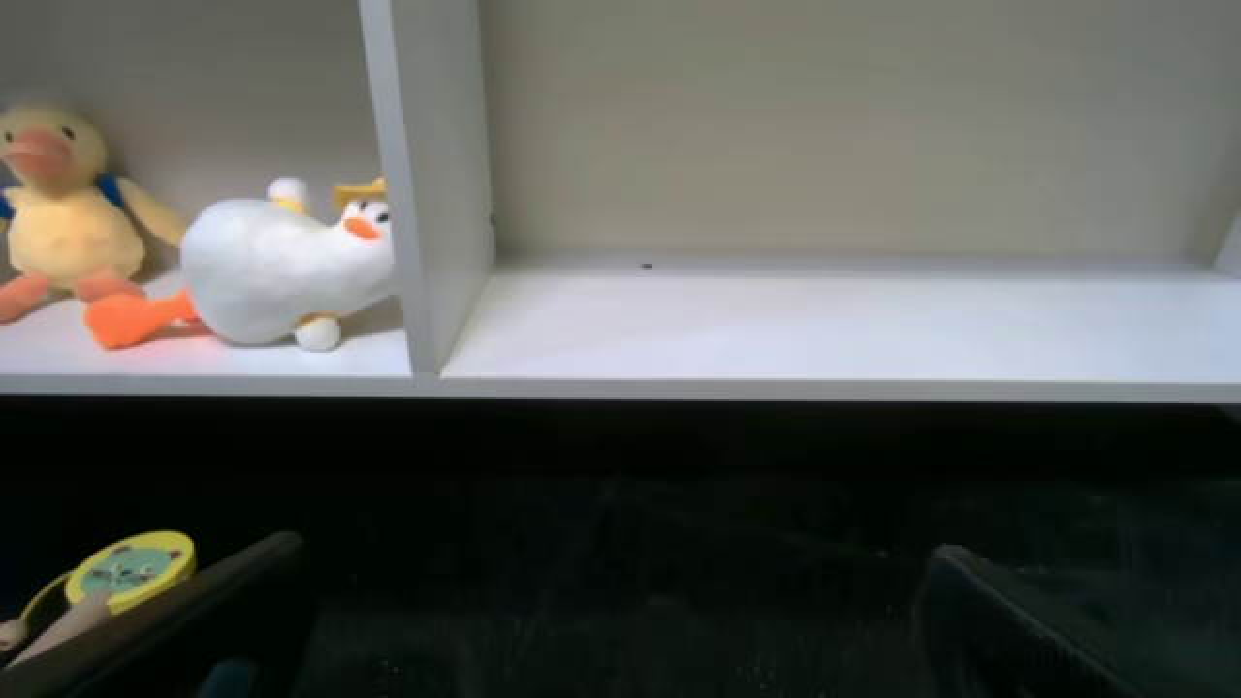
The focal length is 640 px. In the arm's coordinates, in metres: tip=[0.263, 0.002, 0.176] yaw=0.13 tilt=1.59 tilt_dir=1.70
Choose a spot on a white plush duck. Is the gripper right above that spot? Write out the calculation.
White plush duck: at (286, 272)
Where the gripper would land: below the picture
Offset right in the picture ≈ -0.175 m
Offset up in the picture ≈ 0.231 m
Picture right, in the arm's axes = (cos(yaw), sin(yaw)) = (cos(0.13), sin(0.13)) = (0.992, 0.130)
Picture up, in the arm's axes = (-sin(yaw), cos(yaw)) = (-0.130, 0.992)
Move = offset right × picture right + offset up × picture up = -0.175 × (0.992, 0.130) + 0.231 × (-0.130, 0.992) = (-0.204, 0.206) m
New position = tip + move = (0.263, 0.002) + (-0.204, 0.206) = (0.059, 0.208) m
Length of the move = √((-0.204)² + 0.206²) = 0.290 m
Lined up (within 0.02 m)? 0.290 ≥ 0.02, so no
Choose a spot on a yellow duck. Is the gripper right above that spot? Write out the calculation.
Yellow duck: at (74, 243)
Where the gripper would land: below the picture
Offset right in the picture ≈ -0.332 m
Offset up in the picture ≈ 0.287 m
Picture right, in the arm's axes = (cos(yaw), sin(yaw)) = (cos(0.13), sin(0.13)) = (0.992, 0.130)
Picture up, in the arm's axes = (-sin(yaw), cos(yaw)) = (-0.130, 0.992)
Move = offset right × picture right + offset up × picture up = -0.332 × (0.992, 0.130) + 0.287 × (-0.130, 0.992) = (-0.367, 0.242) m
New position = tip + move = (0.263, 0.002) + (-0.367, 0.242) = (-0.104, 0.244) m
Length of the move = √((-0.367)² + 0.242²) = 0.440 m
Lined up (within 0.02 m)? 0.440 ≥ 0.02, so no
